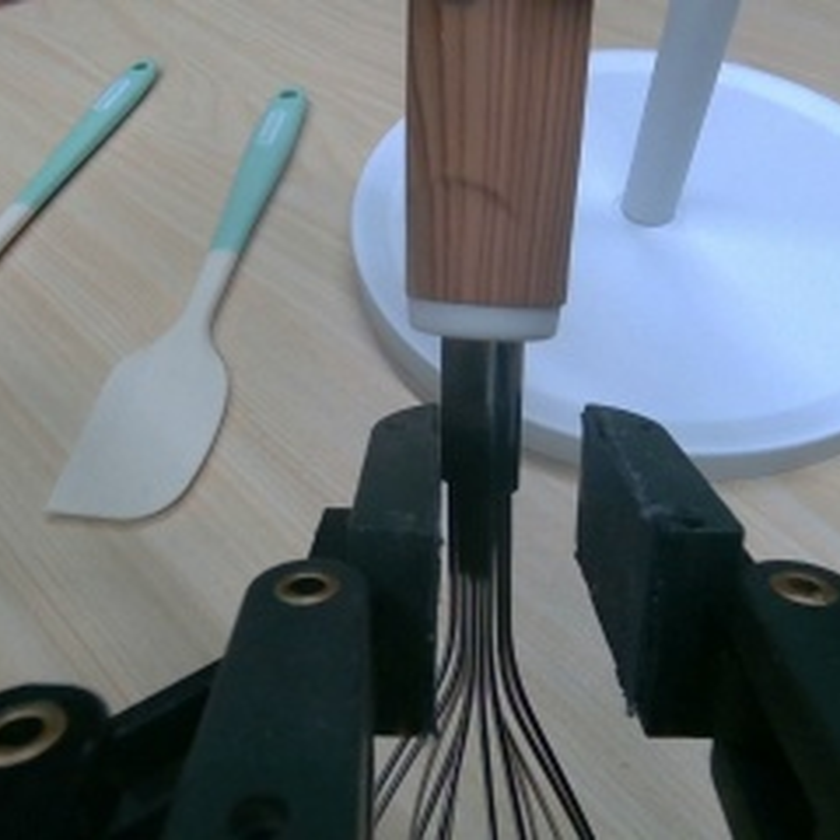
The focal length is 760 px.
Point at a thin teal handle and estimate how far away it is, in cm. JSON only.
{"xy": [131, 85], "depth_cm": 33.0}
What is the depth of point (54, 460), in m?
0.224
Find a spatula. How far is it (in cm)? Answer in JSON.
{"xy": [152, 428], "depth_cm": 22.9}
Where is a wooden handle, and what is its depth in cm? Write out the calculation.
Position in the image: (495, 50)
Edges: (407, 154), (579, 154)
Apparent size = 579 - 407 = 172 px
Actual size ≈ 2.0 cm
Distance = focal length × actual size / apparent size = 760 × 2.0 / 172 = 8.8 cm
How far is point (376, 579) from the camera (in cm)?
7.5
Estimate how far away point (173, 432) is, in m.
0.229
